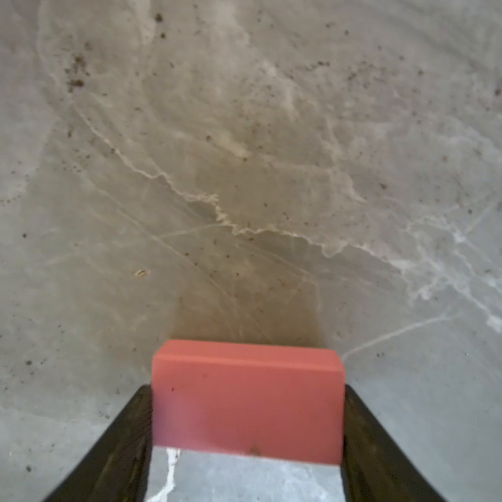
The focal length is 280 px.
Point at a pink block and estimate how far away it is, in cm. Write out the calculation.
Location: (240, 398)
Edges: (153, 395), (343, 407)
Apparent span = sqrt((343 - 153)**2 + (407 - 395)**2) = 190 px
Real span ~ 5.8 cm
Depth = focal length * real span / apparent span = 280 * 5.8 / 190 = 8.5 cm
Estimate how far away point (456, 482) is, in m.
0.102
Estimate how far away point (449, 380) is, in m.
0.101
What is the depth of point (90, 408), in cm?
10.5
